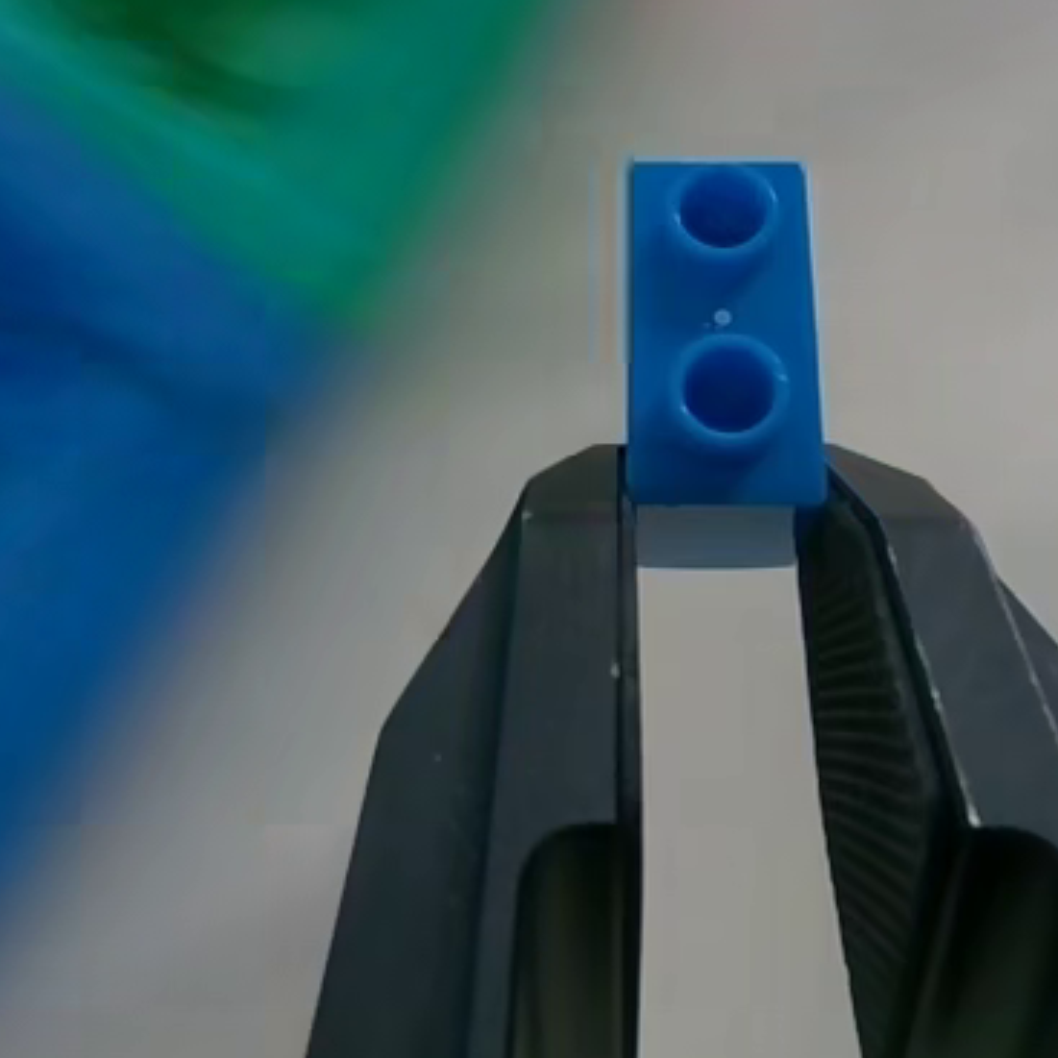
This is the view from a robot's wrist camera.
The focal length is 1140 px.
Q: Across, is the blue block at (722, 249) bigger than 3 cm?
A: no
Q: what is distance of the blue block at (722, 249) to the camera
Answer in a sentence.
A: Looking through the camera, the blue block at (722, 249) is about 9.1 cm away.
